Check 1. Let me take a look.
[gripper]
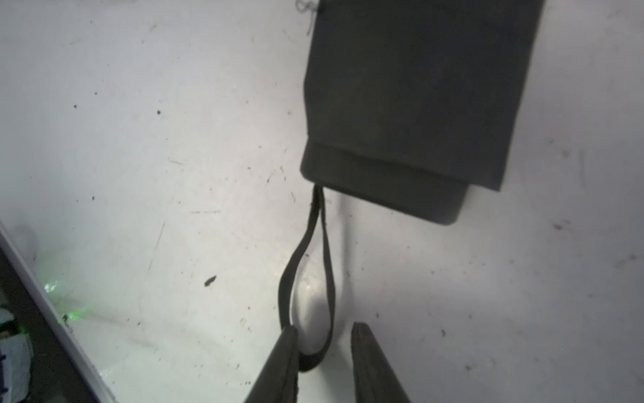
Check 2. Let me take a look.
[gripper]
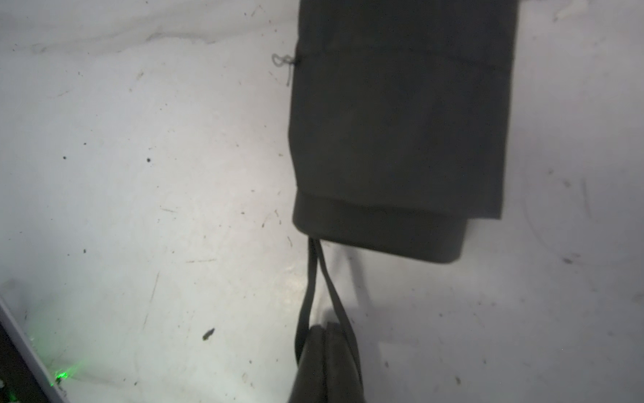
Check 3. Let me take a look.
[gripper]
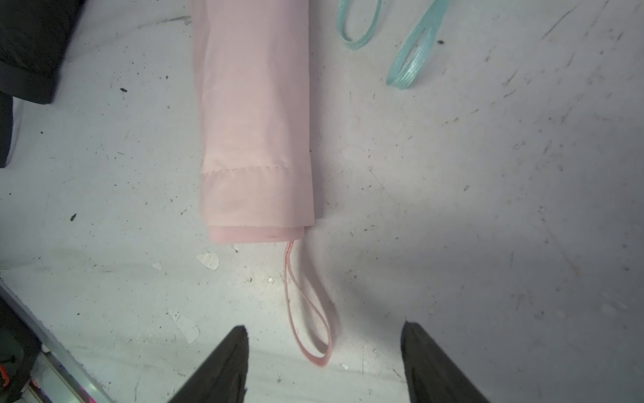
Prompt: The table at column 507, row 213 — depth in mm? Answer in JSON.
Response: {"value_mm": 124}

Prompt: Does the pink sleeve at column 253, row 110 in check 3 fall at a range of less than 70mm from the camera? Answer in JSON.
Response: {"value": false}

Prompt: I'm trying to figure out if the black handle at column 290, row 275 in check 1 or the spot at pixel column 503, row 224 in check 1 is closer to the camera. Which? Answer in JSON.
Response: {"value": "spot at pixel column 503, row 224 in check 1"}

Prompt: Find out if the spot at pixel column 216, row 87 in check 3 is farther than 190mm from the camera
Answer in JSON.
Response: {"value": false}

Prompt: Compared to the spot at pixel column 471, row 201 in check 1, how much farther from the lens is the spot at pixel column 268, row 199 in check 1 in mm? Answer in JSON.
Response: {"value_mm": 22}

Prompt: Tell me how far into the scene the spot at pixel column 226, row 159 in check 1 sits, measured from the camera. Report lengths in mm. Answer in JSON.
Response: {"value_mm": 119}

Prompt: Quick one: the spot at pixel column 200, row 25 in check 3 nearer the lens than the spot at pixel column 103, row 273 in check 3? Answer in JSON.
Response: {"value": true}

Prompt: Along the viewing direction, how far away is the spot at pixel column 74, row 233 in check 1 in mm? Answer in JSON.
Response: {"value_mm": 147}

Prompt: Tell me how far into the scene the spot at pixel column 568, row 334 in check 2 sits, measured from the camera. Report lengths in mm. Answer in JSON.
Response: {"value_mm": 76}

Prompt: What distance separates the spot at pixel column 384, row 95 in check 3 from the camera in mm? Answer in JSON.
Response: {"value_mm": 145}

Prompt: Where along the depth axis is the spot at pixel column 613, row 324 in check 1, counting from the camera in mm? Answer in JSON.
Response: {"value_mm": 77}

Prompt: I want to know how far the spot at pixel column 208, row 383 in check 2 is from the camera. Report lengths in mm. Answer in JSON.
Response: {"value_mm": 111}

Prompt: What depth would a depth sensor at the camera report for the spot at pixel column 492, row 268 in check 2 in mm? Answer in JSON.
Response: {"value_mm": 84}

